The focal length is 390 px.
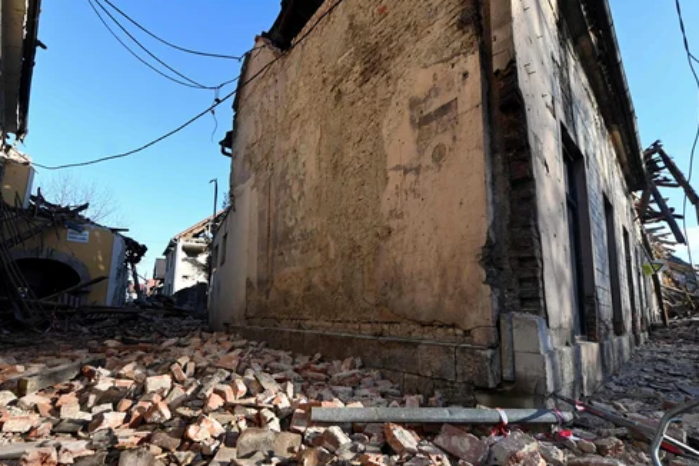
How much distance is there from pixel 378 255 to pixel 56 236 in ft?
49.0

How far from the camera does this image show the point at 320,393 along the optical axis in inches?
135

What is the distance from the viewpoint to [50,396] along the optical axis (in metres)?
3.03

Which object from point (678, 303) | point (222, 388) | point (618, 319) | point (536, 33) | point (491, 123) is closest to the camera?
point (222, 388)

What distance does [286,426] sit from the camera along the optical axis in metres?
2.74

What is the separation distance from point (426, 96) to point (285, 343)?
3863mm

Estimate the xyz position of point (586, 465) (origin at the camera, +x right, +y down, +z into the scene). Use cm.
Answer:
(134, 133, 232)

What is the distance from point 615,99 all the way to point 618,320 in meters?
4.49

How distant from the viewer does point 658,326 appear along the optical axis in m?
13.8

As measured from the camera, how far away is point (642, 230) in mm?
14964

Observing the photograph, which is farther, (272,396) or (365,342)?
(365,342)

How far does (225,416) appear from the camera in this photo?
9.03 ft

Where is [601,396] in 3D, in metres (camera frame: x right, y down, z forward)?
(2.75, 1.82, 4.55)

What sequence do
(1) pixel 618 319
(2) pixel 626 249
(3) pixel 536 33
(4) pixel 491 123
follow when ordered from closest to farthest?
(4) pixel 491 123 < (3) pixel 536 33 < (1) pixel 618 319 < (2) pixel 626 249

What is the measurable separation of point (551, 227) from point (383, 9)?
11.3ft

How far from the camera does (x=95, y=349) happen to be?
5.47 meters

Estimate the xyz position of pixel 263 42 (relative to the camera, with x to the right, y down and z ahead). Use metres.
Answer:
(-1.88, -4.07, 8.44)

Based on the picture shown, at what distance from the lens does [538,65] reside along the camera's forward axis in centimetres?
466

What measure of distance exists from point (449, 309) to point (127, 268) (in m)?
19.1

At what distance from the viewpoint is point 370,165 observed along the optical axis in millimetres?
4952

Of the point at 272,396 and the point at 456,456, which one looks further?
the point at 272,396

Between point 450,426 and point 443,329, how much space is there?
115 centimetres

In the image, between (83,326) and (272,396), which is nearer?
(272,396)
